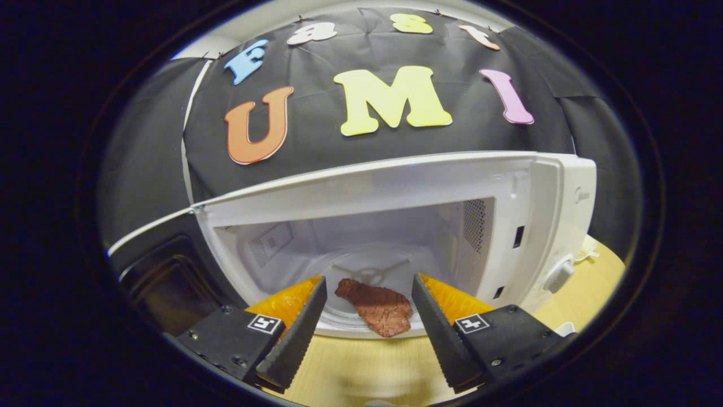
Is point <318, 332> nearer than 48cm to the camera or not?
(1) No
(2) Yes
2
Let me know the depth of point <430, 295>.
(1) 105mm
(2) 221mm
1
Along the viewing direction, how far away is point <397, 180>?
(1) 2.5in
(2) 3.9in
2
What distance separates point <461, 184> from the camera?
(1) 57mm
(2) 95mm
2
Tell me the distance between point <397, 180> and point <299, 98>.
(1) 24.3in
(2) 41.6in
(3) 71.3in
1
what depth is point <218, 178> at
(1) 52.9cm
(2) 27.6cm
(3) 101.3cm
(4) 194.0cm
1
